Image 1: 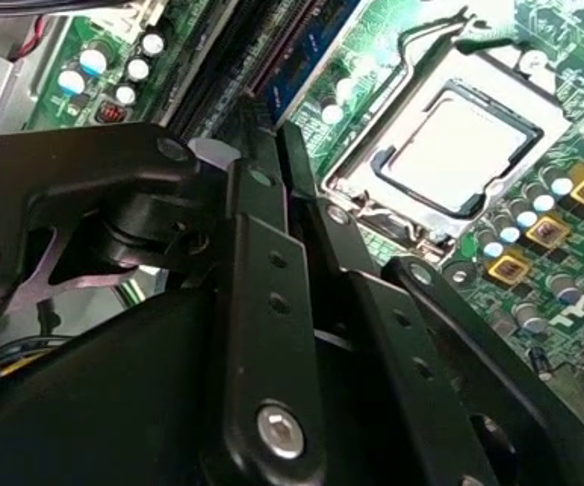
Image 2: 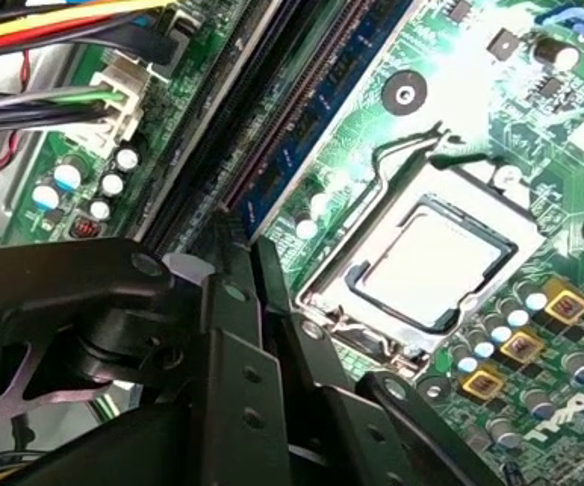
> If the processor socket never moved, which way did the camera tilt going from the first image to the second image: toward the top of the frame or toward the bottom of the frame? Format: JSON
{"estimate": "toward the top of the frame"}
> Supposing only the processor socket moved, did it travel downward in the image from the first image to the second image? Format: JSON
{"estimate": "yes"}
